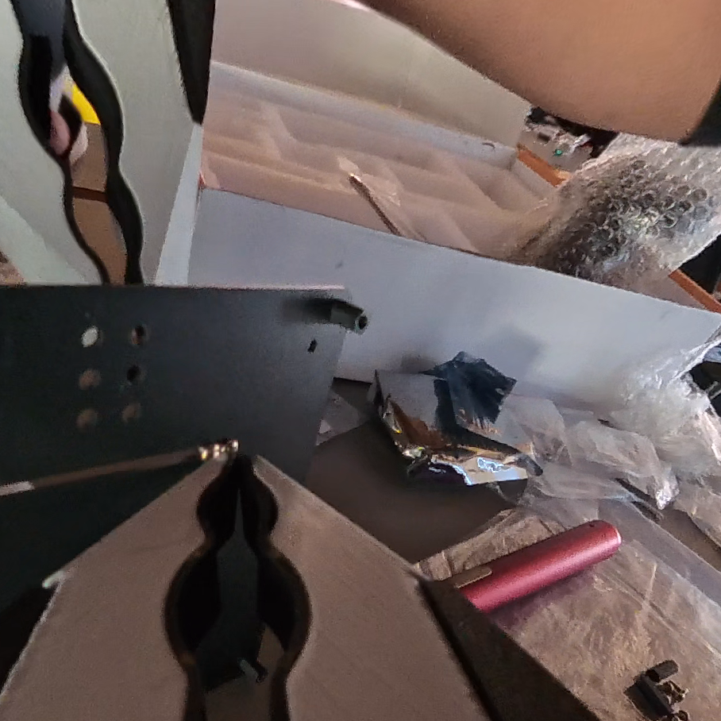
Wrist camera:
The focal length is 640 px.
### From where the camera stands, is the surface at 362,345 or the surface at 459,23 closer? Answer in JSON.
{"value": "surface at 459,23"}

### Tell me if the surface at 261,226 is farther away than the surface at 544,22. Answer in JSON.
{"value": true}

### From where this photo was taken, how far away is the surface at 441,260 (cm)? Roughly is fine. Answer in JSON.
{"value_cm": 36}

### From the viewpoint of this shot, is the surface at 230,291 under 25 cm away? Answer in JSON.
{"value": true}

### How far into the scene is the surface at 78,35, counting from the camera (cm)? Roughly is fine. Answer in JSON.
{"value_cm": 17}

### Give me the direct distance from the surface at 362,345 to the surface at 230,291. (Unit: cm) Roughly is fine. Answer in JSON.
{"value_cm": 23}

